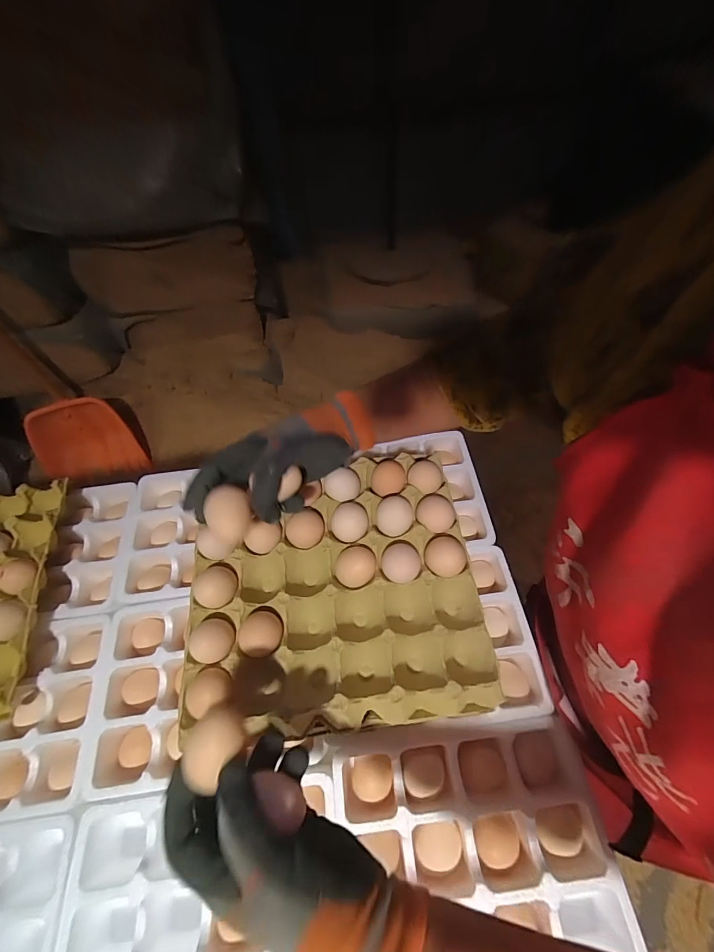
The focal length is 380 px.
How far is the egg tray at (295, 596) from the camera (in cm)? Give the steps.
Edges: (180, 689), (503, 691)
Physical size ≈ 34.5 cm
Size in the image = √((503 − 180)² + (691 − 689)²) = 323 px
Depth = focal length × physical size / size in the image = 380 × 34.5 / 323 = 40.6 cm
